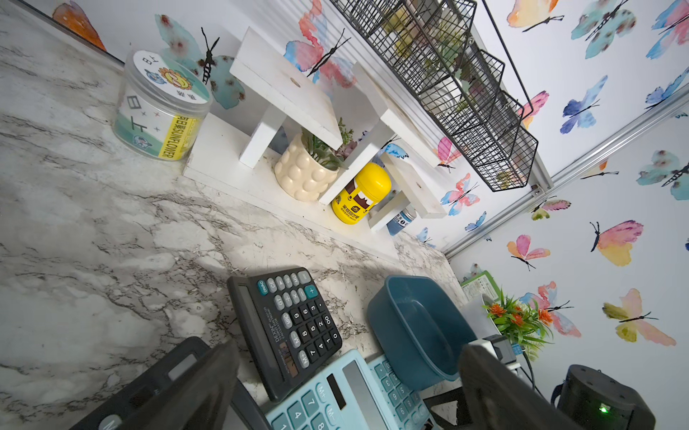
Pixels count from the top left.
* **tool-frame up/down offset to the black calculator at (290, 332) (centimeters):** 14.3 down
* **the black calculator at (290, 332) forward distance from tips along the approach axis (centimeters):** 12.8
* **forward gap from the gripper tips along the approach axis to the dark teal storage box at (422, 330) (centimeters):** 27.6
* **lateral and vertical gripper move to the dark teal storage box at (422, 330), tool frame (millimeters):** 150 right, 318 down
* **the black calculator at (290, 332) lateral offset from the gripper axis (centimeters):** 6.4 left
